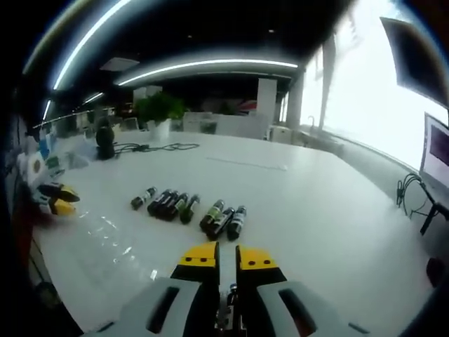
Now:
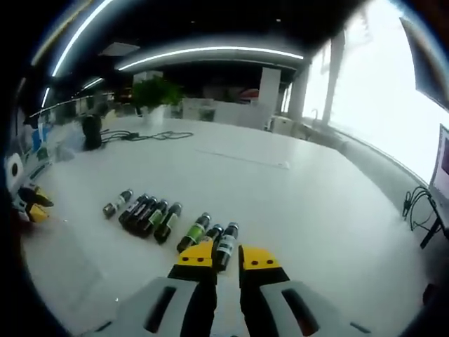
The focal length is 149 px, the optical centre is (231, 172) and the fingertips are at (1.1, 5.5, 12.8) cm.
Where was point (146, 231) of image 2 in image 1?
[173, 214]
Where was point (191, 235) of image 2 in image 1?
[211, 214]
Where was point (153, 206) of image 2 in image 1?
[176, 198]
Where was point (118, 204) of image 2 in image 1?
[145, 198]
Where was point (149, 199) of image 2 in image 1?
[172, 192]
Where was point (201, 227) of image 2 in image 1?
[218, 209]
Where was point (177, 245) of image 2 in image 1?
[199, 223]
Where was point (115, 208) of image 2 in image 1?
[142, 201]
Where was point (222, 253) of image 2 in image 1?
[235, 224]
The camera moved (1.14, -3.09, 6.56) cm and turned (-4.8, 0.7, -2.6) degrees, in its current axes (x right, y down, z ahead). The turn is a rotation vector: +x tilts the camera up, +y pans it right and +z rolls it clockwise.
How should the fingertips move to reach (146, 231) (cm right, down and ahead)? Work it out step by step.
Same point in image 1: (173, 214)
Lens distortion: too large to triangulate
Depth by eye ≈ 16.3 cm
Right of the camera ≈ -11.3 cm
Down from the camera ≈ 7.8 cm
Offset = (right, down, depth) − fingertips = (-11.3, 7.8, 16.3) − (1.1, 5.5, 12.8) = (-12.4, 2.3, 3.5) cm
Would closing now pinch that exact spot? no
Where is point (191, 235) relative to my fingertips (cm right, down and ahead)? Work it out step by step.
Same point in image 1: (211, 214)
Lens distortion: too large to triangulate
Depth by eye ≈ 16.2 cm
Right of the camera ≈ -4.9 cm
Down from the camera ≈ 7.5 cm
Offset = (right, down, depth) − fingertips = (-4.9, 7.5, 16.2) − (1.1, 5.5, 12.8) = (-6.0, 2.0, 3.4) cm
Would closing now pinch that exact spot? no
